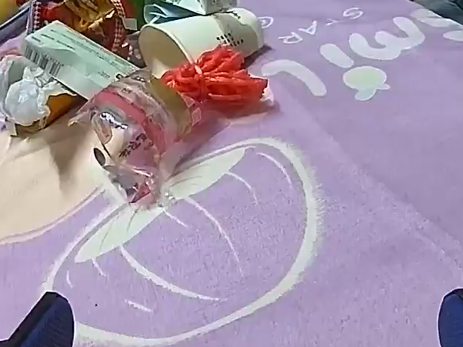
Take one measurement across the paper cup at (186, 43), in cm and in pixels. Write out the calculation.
Actual size: about 10.3 cm
Edge pixels: (141, 52), (261, 29)
Size in pixels = sqrt((261 - 141)^2 + (52 - 29)^2) = 122 px
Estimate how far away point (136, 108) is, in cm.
25.1
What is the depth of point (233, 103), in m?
0.318
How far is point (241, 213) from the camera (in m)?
0.239
